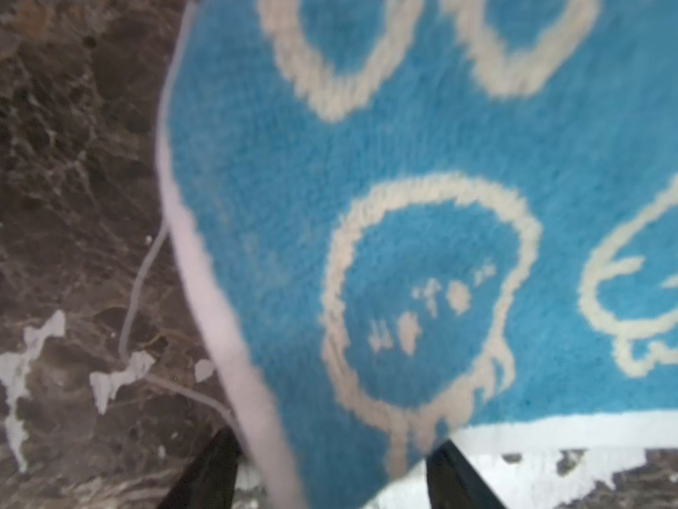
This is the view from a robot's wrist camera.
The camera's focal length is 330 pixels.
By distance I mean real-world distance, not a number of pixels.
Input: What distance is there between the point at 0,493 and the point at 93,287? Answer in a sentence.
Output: They're about 6.4 centimeters apart.
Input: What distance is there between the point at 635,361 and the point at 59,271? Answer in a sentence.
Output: They're about 16.3 centimeters apart.
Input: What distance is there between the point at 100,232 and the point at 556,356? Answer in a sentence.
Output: They're about 13.0 centimeters apart.
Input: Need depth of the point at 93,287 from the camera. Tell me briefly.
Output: 8.8 centimeters.
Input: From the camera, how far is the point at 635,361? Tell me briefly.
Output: Roughly 9.7 centimeters from the viewpoint.
